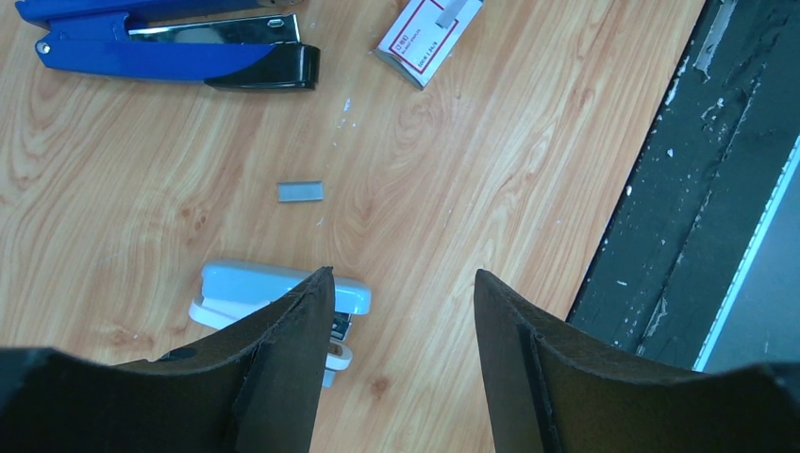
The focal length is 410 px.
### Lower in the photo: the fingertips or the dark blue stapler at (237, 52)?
the fingertips

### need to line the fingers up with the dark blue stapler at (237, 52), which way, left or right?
left

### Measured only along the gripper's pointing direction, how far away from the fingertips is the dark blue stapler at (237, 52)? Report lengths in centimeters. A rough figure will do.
14

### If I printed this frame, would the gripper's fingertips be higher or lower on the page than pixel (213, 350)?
higher

